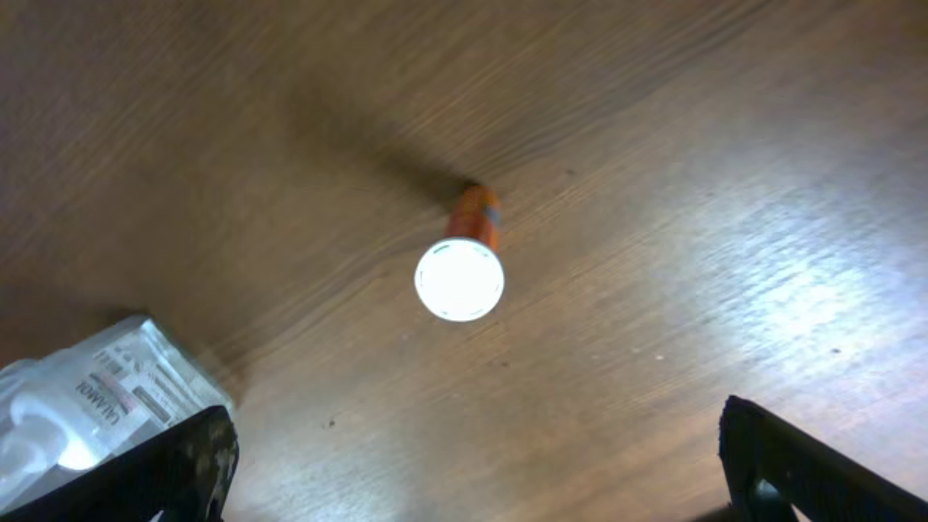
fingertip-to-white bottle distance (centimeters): 30
